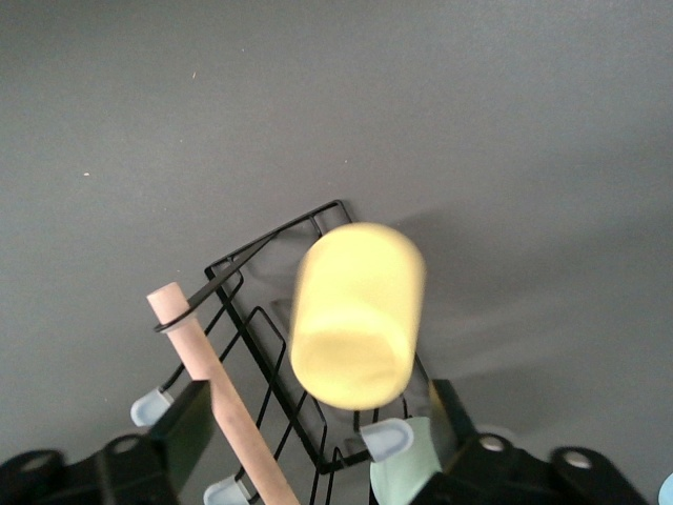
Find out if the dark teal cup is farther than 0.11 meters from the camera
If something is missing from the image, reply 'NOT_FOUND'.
NOT_FOUND
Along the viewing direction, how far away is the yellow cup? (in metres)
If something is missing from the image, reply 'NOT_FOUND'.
roughly 0.176 meters
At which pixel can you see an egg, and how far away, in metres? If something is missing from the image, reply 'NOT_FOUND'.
NOT_FOUND
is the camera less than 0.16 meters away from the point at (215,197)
no
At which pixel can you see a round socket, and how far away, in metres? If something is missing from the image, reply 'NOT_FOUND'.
NOT_FOUND
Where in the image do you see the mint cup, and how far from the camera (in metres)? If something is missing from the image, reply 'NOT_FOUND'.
(405,470), 0.283 meters
